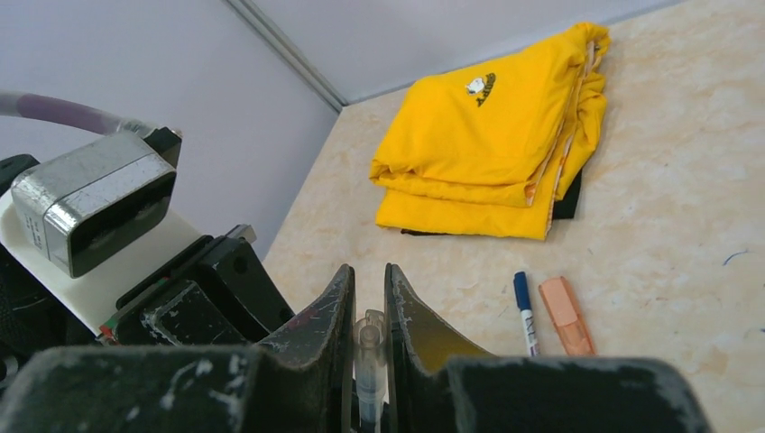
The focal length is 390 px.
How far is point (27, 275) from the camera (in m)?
0.181
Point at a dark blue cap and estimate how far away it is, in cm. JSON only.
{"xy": [519, 281], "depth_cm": 39.2}
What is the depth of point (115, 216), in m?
0.131
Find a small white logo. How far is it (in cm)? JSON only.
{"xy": [476, 85], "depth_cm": 52.5}
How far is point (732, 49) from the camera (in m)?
0.395
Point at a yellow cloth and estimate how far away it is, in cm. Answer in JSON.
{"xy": [490, 143], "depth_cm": 48.3}
